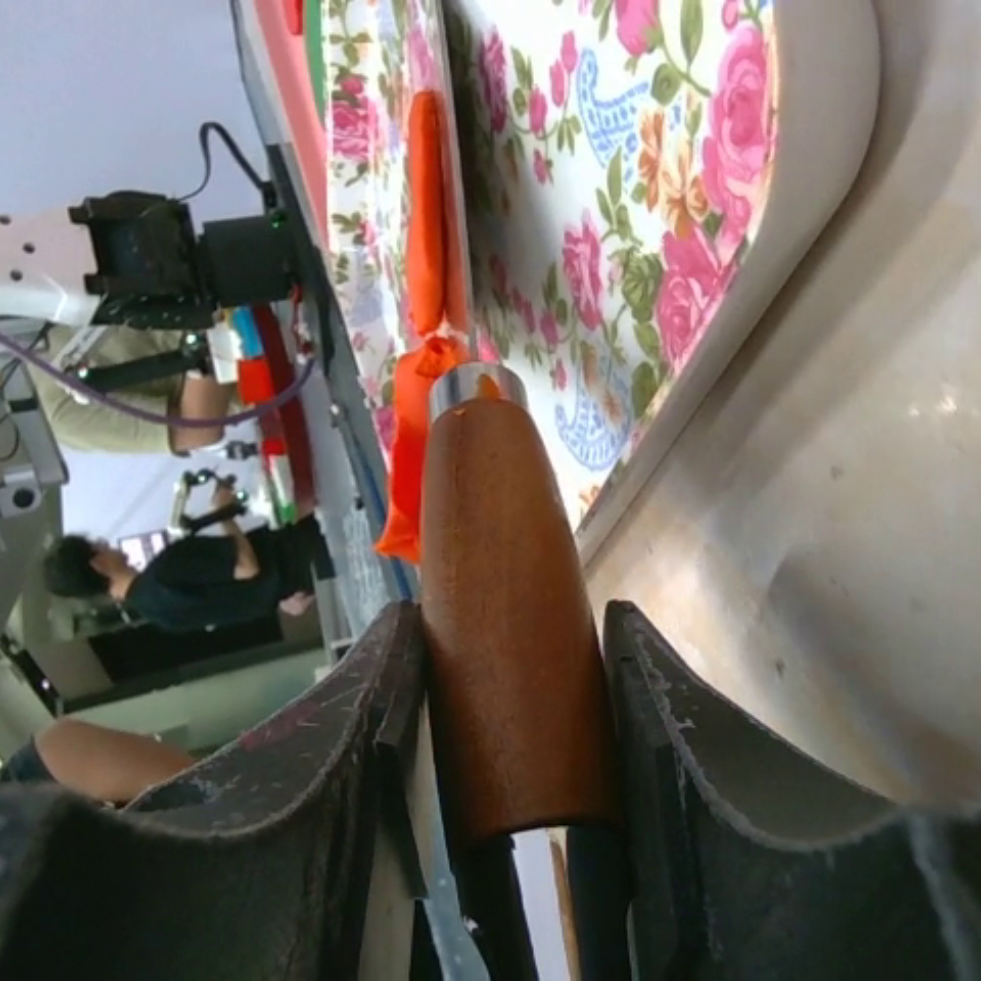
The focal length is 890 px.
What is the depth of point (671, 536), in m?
0.166
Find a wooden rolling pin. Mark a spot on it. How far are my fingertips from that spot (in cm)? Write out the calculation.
Where the fingertips would meet: pixel (524, 619), depth ≈ 14.9 cm
Wooden rolling pin: pixel (526, 761), depth ≈ 10.9 cm
Forward = object depth − fingertip depth = 10.9 − 14.9 = -4.0 cm
Right of the fingertips ≈ 0.1 cm
Down from the fingertips ≈ 1.2 cm
Distance = √(forward² + right² + down²) = √((-4.0)² + 0.1² + 1.2²) = 4.2 cm
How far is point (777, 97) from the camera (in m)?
0.089
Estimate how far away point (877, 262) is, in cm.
9.9
